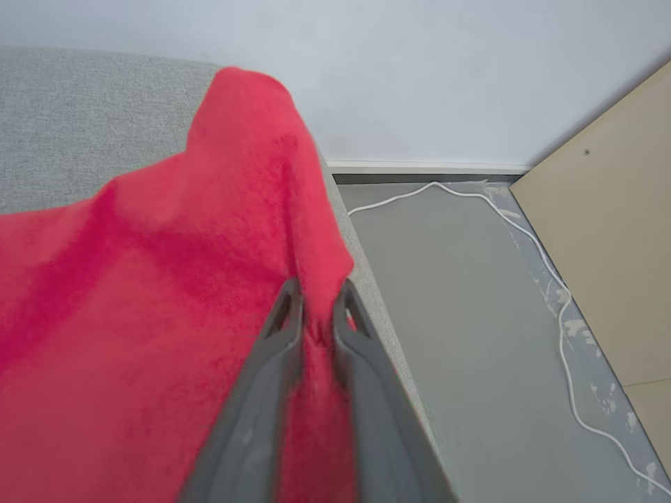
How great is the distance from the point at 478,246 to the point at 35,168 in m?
0.74

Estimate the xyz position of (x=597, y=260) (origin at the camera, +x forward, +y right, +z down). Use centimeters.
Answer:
(71.6, 55.1, 2.0)

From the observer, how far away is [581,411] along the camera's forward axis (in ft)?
2.11

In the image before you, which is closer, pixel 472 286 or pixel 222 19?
pixel 222 19

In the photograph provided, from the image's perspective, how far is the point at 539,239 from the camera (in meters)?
0.83

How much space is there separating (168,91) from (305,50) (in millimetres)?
210

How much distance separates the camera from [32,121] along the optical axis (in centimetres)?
19.7

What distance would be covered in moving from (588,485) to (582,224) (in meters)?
0.50

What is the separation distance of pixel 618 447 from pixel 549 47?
720mm

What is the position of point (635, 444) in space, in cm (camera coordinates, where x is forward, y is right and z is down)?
(64.6, 58.2, 37.6)

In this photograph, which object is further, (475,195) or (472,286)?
(475,195)

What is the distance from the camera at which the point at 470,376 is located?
596mm

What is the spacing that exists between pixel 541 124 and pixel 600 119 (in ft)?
0.47

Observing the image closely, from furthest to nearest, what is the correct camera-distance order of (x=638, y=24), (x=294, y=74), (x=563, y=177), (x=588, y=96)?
(x=563, y=177) > (x=588, y=96) > (x=638, y=24) > (x=294, y=74)

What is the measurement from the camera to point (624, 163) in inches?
25.97

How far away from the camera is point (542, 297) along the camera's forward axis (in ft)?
2.42

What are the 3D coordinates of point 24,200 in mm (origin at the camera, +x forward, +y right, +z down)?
(172, -163, -27)

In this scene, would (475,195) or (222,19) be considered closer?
(222,19)

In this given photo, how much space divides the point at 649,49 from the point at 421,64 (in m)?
0.44

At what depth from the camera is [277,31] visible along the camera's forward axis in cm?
37.6

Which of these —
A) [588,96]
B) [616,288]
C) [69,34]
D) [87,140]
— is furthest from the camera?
[616,288]

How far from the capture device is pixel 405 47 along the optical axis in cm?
43.5

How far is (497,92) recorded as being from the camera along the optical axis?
21.77 inches
